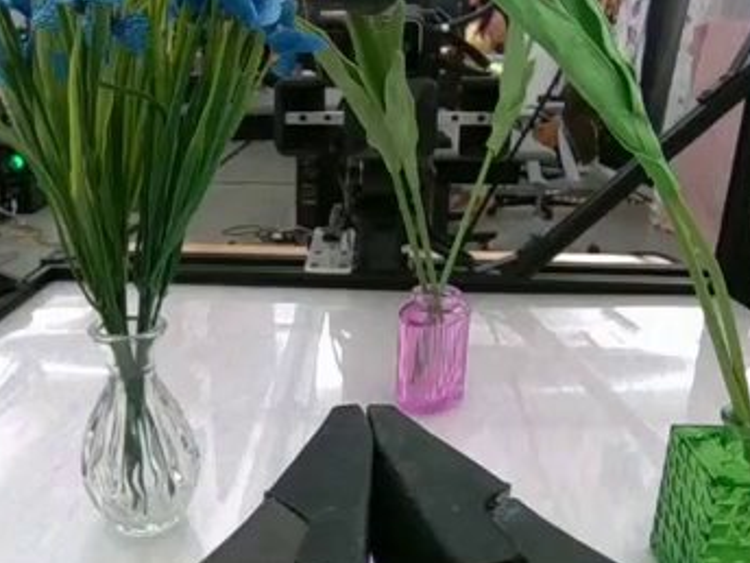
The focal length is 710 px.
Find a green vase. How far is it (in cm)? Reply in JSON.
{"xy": [748, 507], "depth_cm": 29.5}
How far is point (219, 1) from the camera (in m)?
0.244
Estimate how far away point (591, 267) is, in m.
0.781
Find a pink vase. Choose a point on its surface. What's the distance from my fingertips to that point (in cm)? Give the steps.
Where the fingertips would meet: pixel (365, 451), depth ≈ 11.0 cm
Pink vase: pixel (428, 350), depth ≈ 49.0 cm
Ahead = object depth − fingertip depth = 49.0 − 11.0 = 38.0 cm
Right of the fingertips ≈ 7.9 cm
Down from the fingertips ≈ -0.3 cm
Total distance = √(ahead² + right² + down²) = √(38.0² + 7.9² + (-0.3)²) = 38.8 cm
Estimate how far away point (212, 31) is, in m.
0.270
